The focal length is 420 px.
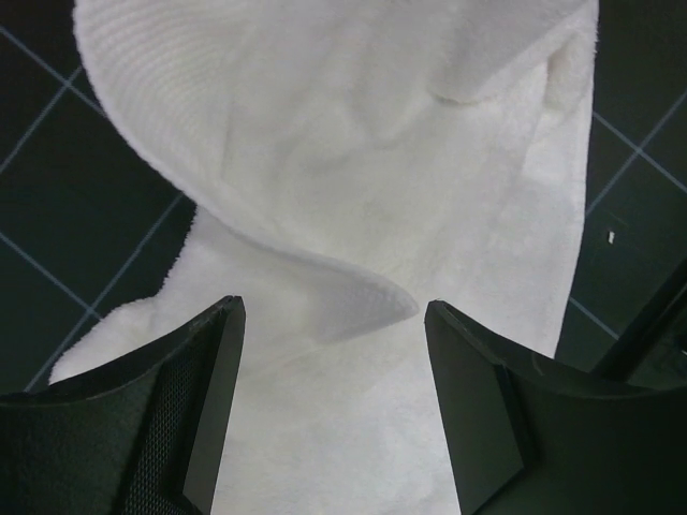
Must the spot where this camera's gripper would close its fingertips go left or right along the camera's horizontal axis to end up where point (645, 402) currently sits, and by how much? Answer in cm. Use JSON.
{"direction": "right", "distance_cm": 3.6}

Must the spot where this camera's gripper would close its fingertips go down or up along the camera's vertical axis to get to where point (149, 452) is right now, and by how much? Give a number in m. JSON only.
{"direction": "down", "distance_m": 0.017}

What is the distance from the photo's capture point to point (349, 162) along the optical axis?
0.266 meters

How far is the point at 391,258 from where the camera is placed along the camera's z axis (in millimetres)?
269

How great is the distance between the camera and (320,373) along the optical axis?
0.271 m

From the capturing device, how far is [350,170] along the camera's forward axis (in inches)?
10.47

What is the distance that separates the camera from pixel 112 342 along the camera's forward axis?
24.8 centimetres

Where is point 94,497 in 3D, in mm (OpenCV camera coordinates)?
(-39, 37, 64)

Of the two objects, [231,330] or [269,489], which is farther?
[269,489]

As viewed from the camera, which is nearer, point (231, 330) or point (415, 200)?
point (231, 330)

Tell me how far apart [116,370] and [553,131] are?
278 millimetres

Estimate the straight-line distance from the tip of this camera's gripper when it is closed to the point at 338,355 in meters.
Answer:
0.129

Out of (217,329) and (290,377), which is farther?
(290,377)

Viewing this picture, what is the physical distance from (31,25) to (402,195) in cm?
27.5

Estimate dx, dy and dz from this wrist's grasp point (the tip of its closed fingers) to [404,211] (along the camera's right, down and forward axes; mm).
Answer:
(41, -49, 118)

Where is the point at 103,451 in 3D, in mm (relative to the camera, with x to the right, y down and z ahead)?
(-36, 28, 62)

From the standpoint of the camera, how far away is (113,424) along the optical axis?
0.065 m

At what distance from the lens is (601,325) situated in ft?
0.912

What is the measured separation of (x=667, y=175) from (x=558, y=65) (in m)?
0.109

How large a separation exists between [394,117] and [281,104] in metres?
0.071

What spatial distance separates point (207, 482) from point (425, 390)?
0.619ft

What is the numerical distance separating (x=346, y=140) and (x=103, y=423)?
0.753ft

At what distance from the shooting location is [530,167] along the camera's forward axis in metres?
0.271

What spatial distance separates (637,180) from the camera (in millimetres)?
277

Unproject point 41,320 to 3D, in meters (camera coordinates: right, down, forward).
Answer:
(-0.207, 0.041, 0.285)
